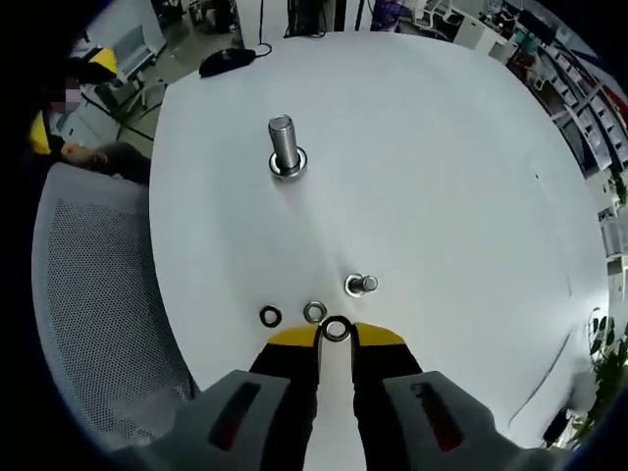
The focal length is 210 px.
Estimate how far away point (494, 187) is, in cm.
20.9
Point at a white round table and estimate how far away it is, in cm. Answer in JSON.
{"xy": [443, 157], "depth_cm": 21.4}
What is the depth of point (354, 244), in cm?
18.2
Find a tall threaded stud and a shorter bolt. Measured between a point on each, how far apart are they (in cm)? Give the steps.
Tall threaded stud: at (285, 145), depth ≈ 15.1 cm
Shorter bolt: at (360, 285), depth ≈ 16.3 cm
Gap in the image plane ≈ 12.7 cm
Depth gap = 16.3 - 15.1 = 1.2 cm
Distance = √(gap in the image plane² + depth gap²) = √(12.7² + 1.2²) = 12.8 cm
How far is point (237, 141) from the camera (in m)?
0.207
